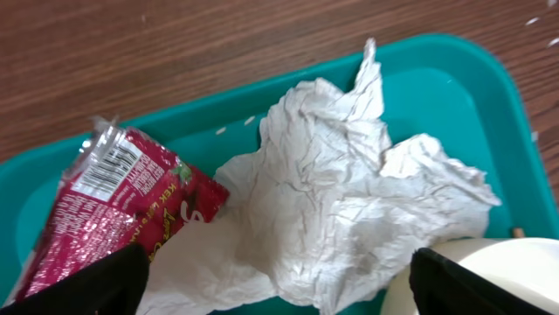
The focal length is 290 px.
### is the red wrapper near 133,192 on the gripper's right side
no

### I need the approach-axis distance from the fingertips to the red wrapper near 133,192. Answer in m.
0.05 m

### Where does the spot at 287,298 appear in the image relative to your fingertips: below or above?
below

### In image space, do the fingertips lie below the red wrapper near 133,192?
yes

